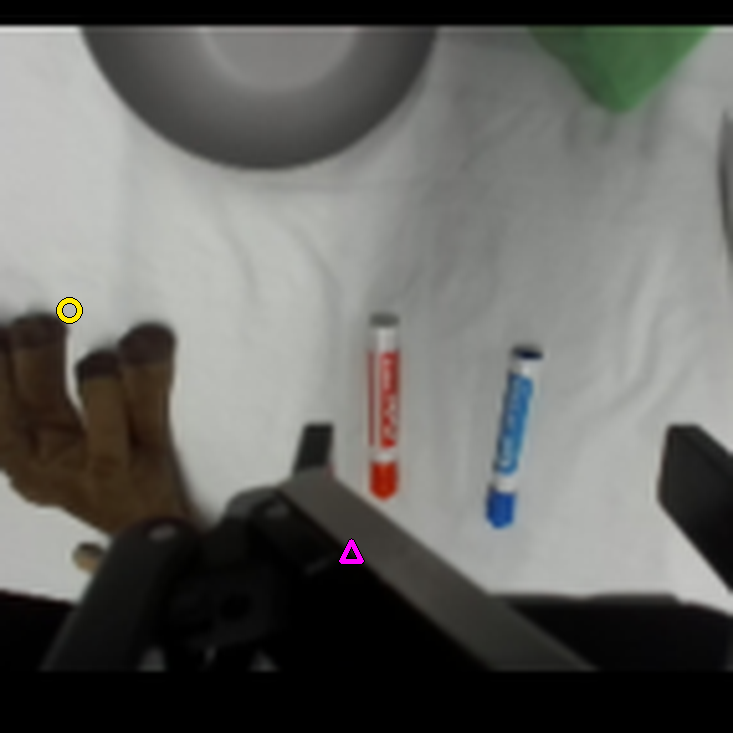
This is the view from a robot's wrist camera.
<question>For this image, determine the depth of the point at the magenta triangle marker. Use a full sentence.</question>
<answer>The camera is separated from the point at the magenta triangle marker by 9.1 centimeters.</answer>
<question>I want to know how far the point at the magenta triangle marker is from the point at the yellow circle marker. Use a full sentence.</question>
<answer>The real-world distance between the point at the magenta triangle marker and the point at the yellow circle marker is approximately 37.7 centimeters.</answer>
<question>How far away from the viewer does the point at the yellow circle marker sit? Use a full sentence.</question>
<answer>The photo places the point at the yellow circle marker at a depth of 40.9 centimeters.</answer>
